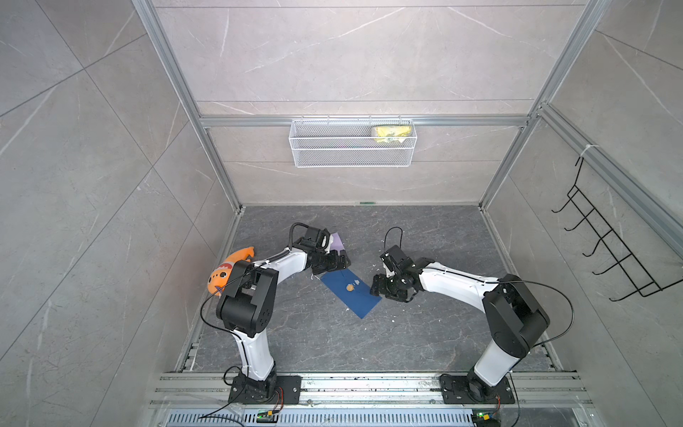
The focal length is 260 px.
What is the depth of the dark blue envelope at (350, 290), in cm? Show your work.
Edge pixels: (339, 301), (362, 278)
True size ≈ 12.1 cm
Size in pixels = √((362 - 339)² + (301 - 278)²) = 33 px
Distance = focal length · true size / size in pixels = 260 · 12.1 / 33 = 95.3 cm
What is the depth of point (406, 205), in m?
1.249
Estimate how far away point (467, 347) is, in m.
0.833
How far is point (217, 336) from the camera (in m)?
0.857
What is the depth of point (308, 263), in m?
0.736
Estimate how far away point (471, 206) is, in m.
1.251
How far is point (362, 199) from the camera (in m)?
1.262
